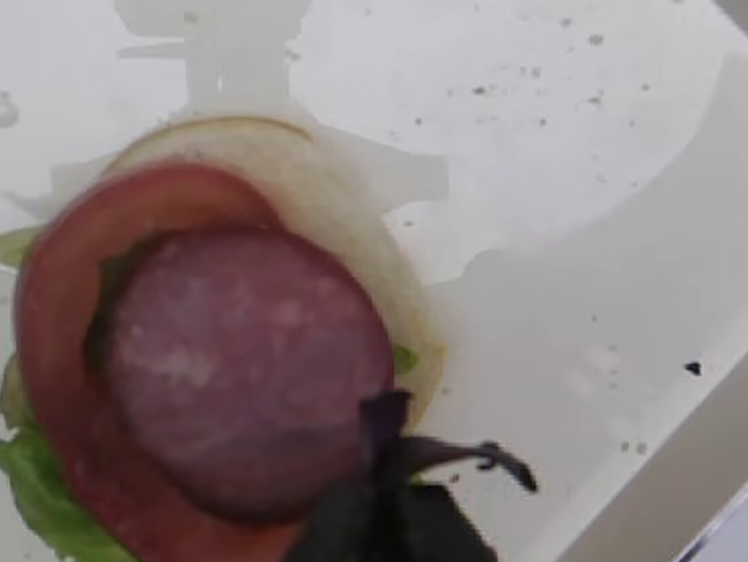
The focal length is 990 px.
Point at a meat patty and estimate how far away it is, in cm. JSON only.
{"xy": [249, 348], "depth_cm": 18.7}
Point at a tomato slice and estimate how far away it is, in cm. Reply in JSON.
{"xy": [205, 550], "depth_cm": 20.3}
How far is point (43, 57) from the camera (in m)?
0.20
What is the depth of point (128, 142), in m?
0.21
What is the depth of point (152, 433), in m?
0.19
